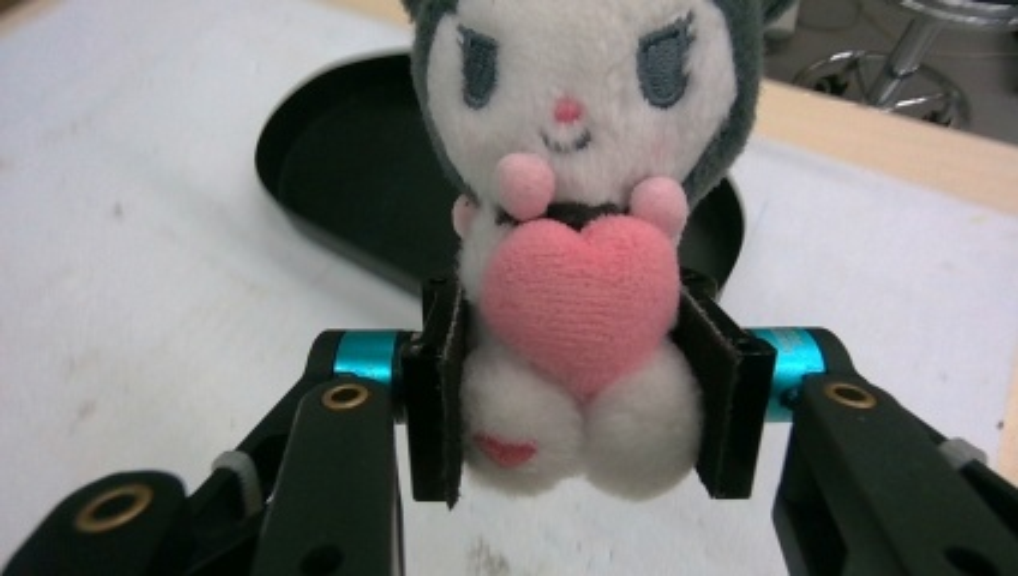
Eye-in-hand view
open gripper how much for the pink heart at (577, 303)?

2.9cm.

